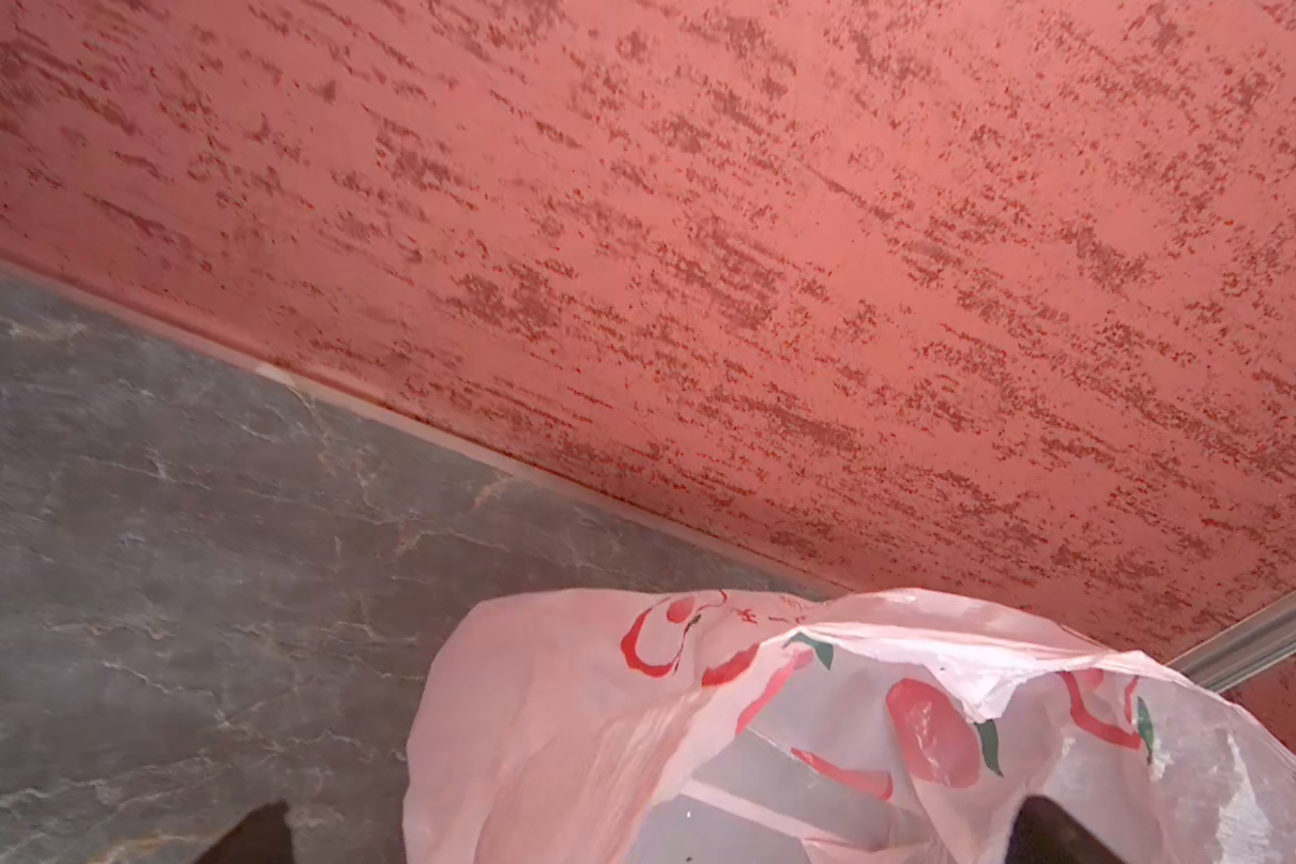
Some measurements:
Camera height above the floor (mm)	385
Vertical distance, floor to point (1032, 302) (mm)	273
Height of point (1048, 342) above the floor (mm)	256
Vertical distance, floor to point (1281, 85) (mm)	425
